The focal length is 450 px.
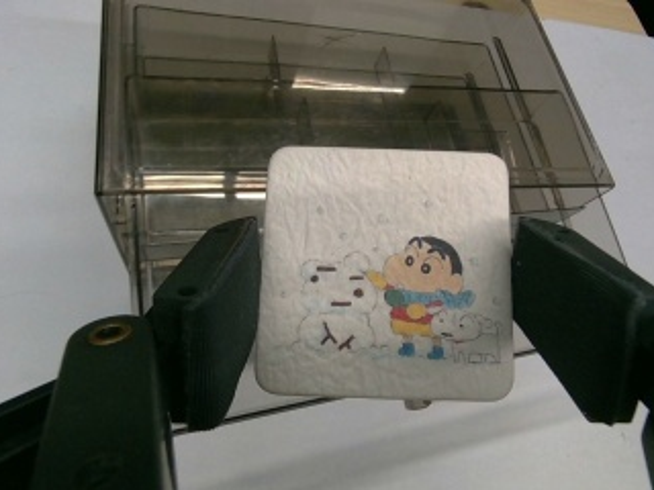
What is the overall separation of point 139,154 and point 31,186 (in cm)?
12.7

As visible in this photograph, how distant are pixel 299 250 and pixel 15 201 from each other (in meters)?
0.225

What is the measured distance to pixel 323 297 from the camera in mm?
88

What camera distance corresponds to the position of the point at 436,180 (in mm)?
91

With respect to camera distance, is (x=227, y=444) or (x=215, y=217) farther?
(x=227, y=444)

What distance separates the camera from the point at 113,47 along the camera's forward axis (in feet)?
0.569

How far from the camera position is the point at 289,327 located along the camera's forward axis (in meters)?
0.087

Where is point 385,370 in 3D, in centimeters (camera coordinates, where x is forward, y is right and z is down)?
(8.5, 1.1, 2.4)

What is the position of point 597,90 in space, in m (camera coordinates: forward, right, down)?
(0.411, 0.263, -0.150)

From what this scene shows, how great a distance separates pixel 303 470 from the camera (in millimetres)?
228

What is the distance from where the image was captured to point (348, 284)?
8.8 cm

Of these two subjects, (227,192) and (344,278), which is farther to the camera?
(227,192)

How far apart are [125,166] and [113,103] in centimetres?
2.6

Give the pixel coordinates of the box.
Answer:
[332, 113]

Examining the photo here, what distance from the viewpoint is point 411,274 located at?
0.089m

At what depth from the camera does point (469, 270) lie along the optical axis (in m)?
0.088

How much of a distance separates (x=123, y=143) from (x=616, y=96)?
0.452m

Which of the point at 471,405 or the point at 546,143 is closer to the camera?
the point at 546,143
